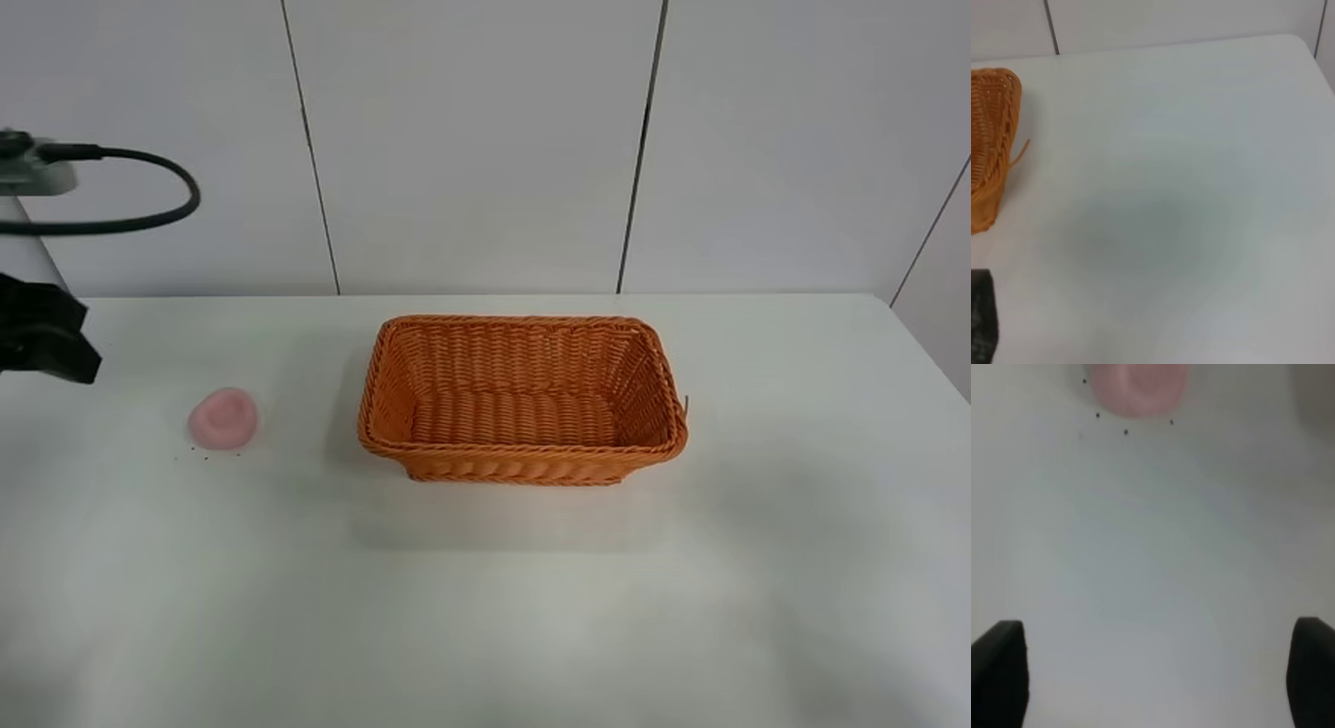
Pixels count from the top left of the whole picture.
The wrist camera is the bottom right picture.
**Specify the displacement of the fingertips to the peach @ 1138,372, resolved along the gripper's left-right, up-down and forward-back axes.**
0.1 in left, 2.6 in up and 10.2 in forward

